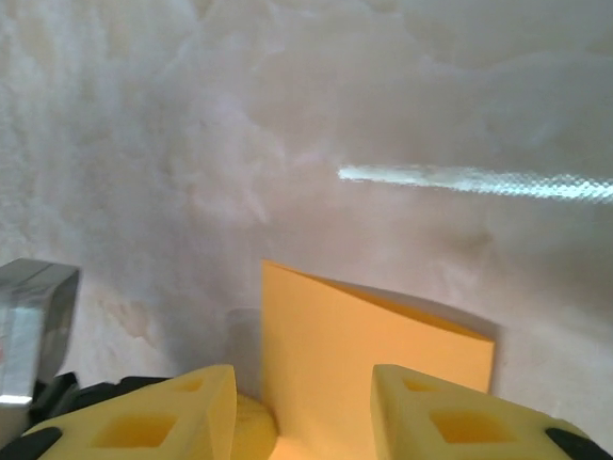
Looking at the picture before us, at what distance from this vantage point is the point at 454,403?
71 mm

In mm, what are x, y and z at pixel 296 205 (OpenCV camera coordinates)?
(-4, -9, 156)

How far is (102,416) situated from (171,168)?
156mm

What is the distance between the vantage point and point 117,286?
268 millimetres

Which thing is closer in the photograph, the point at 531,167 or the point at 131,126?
the point at 531,167

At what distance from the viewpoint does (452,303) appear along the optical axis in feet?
0.402

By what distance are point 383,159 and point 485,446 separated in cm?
8.8

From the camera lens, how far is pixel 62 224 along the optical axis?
0.317 m

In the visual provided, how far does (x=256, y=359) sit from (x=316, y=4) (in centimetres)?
14.3

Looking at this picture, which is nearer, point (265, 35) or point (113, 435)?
point (113, 435)

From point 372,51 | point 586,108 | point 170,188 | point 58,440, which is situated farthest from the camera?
point 170,188

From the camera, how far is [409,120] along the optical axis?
12.2 cm

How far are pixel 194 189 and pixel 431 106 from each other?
11.9 centimetres

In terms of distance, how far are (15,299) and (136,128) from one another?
0.402 ft

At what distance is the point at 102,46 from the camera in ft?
0.764

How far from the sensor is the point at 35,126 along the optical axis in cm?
32.1

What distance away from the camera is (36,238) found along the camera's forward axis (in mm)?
362

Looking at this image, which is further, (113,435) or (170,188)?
(170,188)

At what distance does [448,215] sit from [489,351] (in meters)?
0.040

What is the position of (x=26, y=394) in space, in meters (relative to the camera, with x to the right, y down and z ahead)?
(-0.086, 0.050, 0.127)

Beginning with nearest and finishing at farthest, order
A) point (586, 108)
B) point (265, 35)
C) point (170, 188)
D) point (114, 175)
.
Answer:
1. point (586, 108)
2. point (265, 35)
3. point (170, 188)
4. point (114, 175)

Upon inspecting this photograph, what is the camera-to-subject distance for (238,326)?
191mm

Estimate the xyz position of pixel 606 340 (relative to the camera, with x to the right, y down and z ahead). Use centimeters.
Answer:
(7.1, 2.6, 9.9)
